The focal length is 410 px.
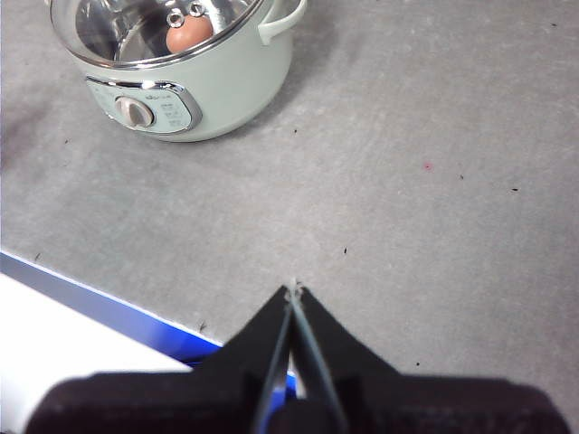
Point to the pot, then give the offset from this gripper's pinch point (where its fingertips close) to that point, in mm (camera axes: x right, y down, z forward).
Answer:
(181, 86), offset (-113, -156, 275)

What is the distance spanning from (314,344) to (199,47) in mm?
349

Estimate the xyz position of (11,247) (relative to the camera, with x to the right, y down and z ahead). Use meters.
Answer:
(-0.326, 0.036, 0.468)

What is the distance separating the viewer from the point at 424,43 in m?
0.516

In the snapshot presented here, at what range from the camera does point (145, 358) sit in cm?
38.9

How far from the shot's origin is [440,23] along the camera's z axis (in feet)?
1.726

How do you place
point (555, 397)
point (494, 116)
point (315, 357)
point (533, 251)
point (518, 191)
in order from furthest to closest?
point (494, 116) > point (518, 191) > point (533, 251) > point (555, 397) > point (315, 357)

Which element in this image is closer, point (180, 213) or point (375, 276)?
point (375, 276)

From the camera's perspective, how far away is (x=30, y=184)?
50.2 centimetres

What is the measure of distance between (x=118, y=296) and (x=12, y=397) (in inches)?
5.14

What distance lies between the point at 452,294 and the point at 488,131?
0.191 metres

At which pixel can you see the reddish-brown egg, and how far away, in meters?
(187, 35), 0.464 meters

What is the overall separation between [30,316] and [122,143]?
222 millimetres

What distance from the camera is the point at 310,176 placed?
0.458m

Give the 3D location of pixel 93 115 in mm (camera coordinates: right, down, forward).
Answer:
(-266, -132, 537)

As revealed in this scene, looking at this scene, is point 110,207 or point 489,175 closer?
point 489,175

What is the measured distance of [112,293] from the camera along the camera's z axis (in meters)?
0.428

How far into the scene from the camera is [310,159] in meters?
0.467

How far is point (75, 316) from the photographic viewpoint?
417 millimetres
